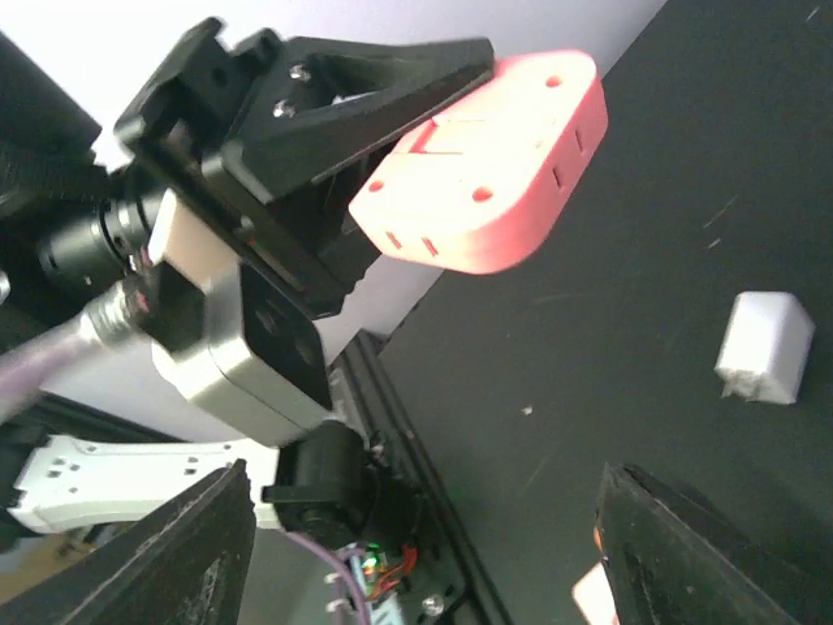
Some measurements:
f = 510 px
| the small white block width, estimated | 0.051 meters |
